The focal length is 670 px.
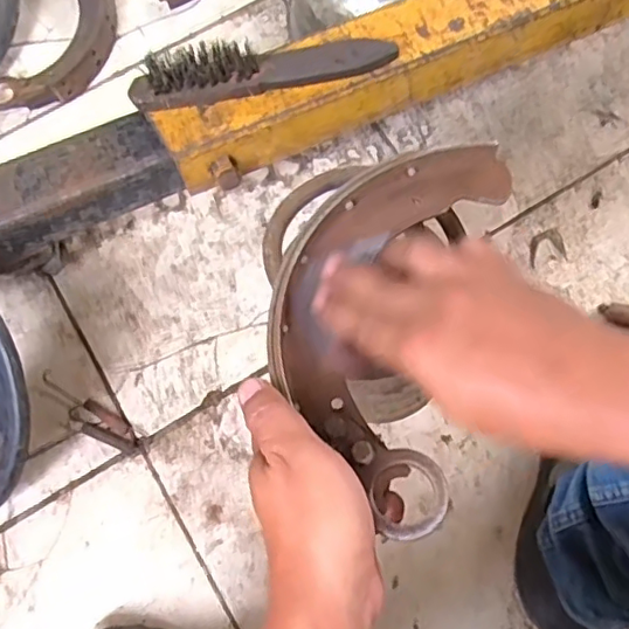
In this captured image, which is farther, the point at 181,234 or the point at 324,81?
the point at 181,234

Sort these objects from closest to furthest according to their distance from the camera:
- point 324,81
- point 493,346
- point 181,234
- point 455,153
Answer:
point 493,346, point 455,153, point 324,81, point 181,234

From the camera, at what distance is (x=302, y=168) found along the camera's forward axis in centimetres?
75.2

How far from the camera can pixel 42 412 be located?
0.68 m

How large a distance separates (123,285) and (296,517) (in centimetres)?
49.2

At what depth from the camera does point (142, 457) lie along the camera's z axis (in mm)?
674

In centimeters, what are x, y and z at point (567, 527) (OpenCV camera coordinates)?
(19.6, 16.5, 51.5)

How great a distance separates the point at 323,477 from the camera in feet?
0.96

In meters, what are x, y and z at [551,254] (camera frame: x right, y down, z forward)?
(0.255, -0.065, 0.718)

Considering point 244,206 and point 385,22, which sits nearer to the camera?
point 385,22

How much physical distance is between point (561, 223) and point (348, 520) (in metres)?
0.55

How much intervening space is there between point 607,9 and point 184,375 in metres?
0.55

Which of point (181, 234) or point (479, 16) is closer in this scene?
point (479, 16)

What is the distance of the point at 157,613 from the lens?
2.070ft

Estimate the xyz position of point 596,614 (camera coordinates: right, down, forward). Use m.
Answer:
(0.221, 0.234, 0.520)

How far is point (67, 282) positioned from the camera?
0.72 m

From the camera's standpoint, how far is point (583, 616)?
20.75 inches

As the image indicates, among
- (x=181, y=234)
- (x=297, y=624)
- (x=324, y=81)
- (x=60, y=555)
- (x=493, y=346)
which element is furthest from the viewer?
(x=181, y=234)

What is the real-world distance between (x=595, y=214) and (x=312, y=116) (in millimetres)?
344

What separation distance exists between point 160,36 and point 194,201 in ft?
0.74

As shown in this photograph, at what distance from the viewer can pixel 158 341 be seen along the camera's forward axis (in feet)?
2.30

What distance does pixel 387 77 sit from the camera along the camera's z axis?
0.59m

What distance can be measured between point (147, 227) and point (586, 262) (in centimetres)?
47.8
